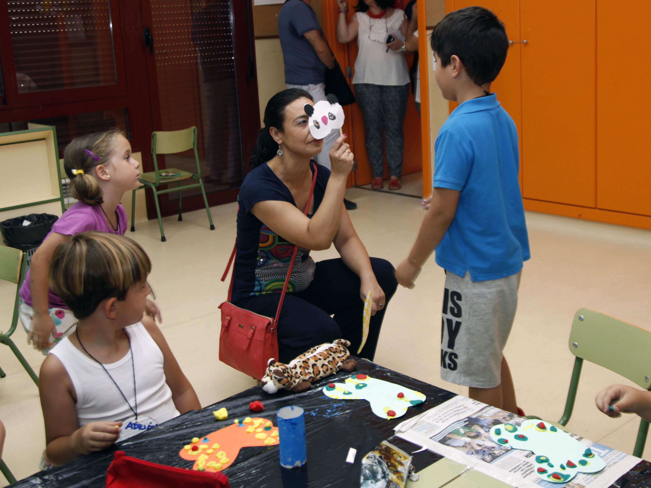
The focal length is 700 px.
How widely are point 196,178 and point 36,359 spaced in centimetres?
265

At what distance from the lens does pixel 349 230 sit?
8.67ft

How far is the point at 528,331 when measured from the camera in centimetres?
319

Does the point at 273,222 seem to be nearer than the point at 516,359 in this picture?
Yes

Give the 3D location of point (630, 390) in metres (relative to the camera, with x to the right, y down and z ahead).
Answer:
(0.62, 0.30, 1.41)

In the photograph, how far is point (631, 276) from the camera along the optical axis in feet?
12.3

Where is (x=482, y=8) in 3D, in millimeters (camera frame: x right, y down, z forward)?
(440, -659, 1948)

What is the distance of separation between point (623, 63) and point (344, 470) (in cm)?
375

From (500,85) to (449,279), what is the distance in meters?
3.32

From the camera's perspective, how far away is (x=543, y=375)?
2.79 meters

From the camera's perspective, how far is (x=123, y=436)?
164 cm

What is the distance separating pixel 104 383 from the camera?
164cm

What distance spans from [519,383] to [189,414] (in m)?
1.56

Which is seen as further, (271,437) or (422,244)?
(422,244)

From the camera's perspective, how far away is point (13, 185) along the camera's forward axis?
448cm

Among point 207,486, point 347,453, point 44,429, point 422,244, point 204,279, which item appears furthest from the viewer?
point 204,279

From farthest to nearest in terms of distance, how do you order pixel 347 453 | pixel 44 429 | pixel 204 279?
1. pixel 204 279
2. pixel 44 429
3. pixel 347 453

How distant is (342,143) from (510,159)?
56 cm

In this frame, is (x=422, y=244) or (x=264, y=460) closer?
(x=264, y=460)

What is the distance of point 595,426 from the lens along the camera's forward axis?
2.42m

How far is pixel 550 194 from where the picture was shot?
16.0 feet

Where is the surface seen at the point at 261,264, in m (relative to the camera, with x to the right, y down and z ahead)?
(-0.23, 0.07, 2.53)

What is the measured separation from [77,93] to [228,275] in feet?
6.58
